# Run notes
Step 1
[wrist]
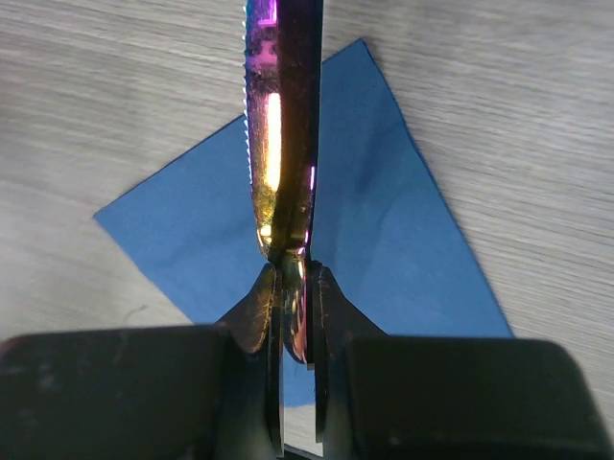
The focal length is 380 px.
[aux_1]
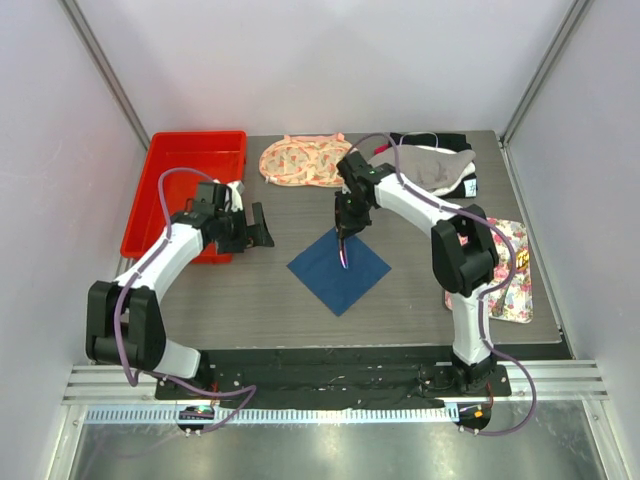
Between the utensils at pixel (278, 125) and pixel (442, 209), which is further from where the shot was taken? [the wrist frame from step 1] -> Pixel (442, 209).
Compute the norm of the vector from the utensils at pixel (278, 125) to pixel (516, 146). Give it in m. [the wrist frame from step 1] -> 0.104 m.
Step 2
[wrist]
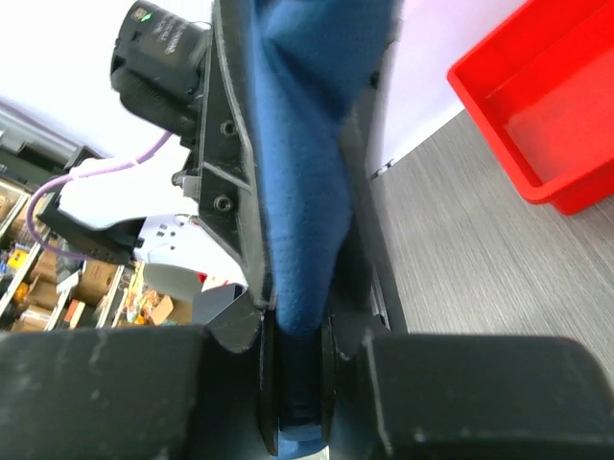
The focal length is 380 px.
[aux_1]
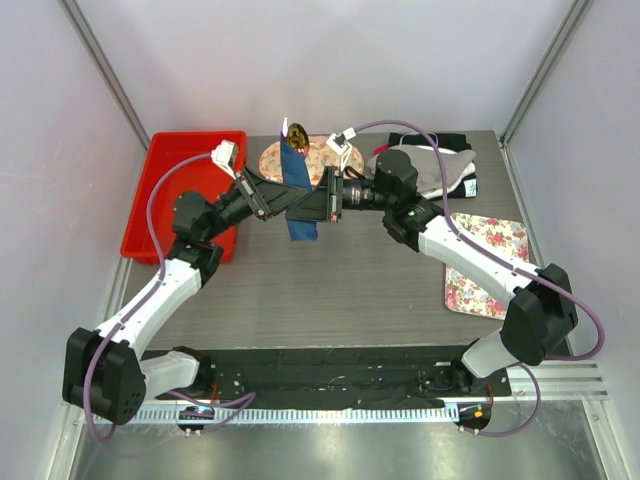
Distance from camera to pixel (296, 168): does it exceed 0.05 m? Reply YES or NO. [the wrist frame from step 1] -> YES.
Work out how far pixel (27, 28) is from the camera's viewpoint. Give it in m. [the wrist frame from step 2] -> 0.544 m.
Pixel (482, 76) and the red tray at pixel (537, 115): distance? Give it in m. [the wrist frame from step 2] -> 0.102 m.
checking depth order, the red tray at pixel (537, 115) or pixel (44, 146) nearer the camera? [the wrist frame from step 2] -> The red tray at pixel (537, 115).
